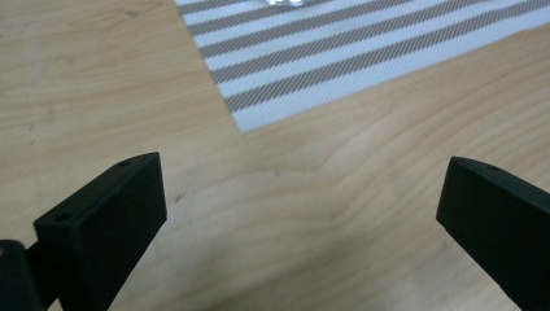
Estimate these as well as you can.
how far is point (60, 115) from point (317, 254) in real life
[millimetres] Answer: Around 152 millimetres, point to point.
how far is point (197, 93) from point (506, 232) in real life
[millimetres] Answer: Around 148 millimetres, point to point.
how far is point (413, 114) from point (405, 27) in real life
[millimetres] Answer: Around 76 millimetres, point to point.
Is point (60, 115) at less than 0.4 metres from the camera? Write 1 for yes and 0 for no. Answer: 1
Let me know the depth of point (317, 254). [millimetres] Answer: Roughly 123 millimetres from the viewpoint.
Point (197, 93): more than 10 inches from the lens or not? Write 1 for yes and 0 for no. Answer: 0
